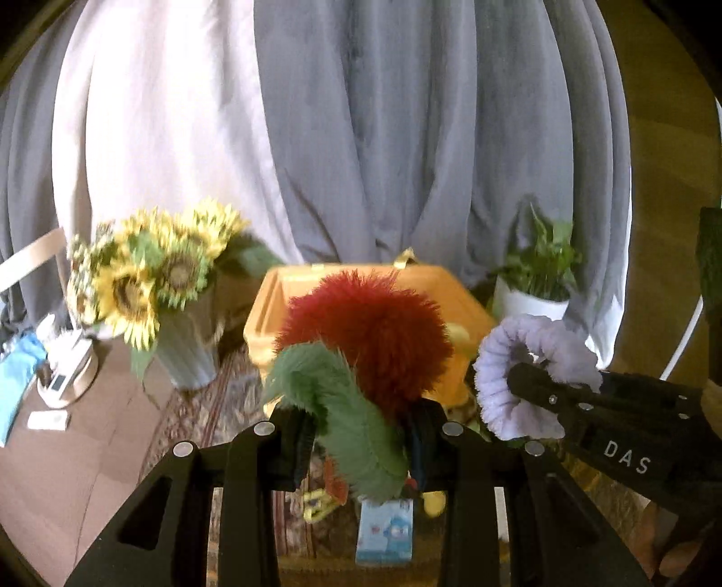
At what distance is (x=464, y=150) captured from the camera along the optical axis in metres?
0.345

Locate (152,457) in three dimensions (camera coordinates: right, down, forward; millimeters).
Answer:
(-274, 201, 253)

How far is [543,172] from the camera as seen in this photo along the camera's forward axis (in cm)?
34.7

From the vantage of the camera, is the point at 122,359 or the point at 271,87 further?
the point at 122,359

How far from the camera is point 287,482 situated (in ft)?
0.205

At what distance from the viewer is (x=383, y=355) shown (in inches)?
3.52

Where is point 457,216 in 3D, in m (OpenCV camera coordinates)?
(0.162, -0.146, 0.411)

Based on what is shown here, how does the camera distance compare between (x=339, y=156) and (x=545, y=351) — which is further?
(x=339, y=156)

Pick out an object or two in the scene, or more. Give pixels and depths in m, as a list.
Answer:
- red pom [374, 334]: 0.092 m
- orange box [270, 311]: 0.345 m
- green plush [342, 406]: 0.083 m

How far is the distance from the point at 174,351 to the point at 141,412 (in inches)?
5.25

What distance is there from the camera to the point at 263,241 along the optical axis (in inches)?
17.24

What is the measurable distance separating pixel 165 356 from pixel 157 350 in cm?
1.7

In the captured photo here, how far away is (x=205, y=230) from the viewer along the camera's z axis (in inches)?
11.98

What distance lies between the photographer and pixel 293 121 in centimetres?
33.9

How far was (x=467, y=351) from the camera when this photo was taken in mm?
296

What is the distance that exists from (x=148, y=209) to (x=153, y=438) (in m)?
0.361

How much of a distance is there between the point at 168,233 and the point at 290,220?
0.270m

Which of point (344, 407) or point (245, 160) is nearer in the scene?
point (344, 407)
